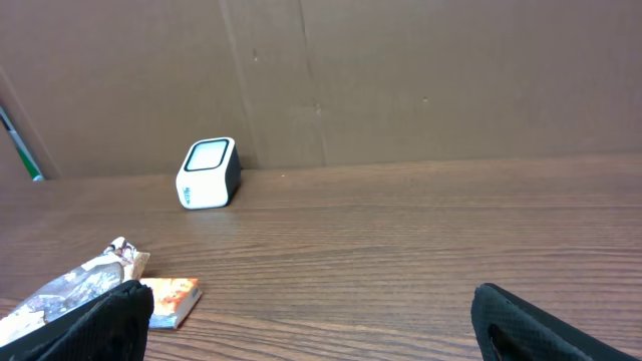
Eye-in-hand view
Report the depth value at point (121,32). In cm, please. Somewhere near 64.4 centimeters.
Tell me if the cardboard wall at (402,81) is beyond 100 centimeters from the camera. Yes or no? No
Which one is less deep in the scene, the scanner at (209,172) or point (412,260)? That's point (412,260).
Relative to point (35,209), how far back does point (85,136) sit? In cm, please. It's 11.6 centimeters farther away.
I want to know how far the scanner at (209,172) is from the cardboard wall at (402,81). In cm, please. Best guess: 36.4 centimeters.
Estimate how far from the lens point (92,316) is. In cm, please. About 7.2 centimeters from the camera.
For this image, is the camera closer to point (94,256) or not, when compared with point (296,174)? Yes or no? Yes
